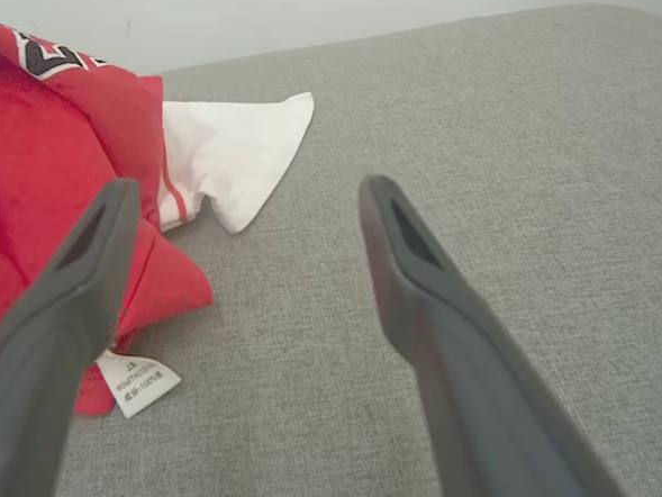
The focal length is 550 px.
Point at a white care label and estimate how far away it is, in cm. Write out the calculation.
Position in the image: (139, 380)
Edge pixels: (124, 355), (155, 401)
Size in the image = sqrt((155 - 124)**2 + (401 - 355)**2) = 55 px
True size ~ 2.0 cm
Depth = focal length * true size / size in the image = 550 * 2.0 / 55 = 20.0 cm
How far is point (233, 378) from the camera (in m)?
0.21
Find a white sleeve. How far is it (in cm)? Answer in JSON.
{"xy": [229, 141], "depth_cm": 33.8}
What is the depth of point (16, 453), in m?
0.06
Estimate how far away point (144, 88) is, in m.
0.27
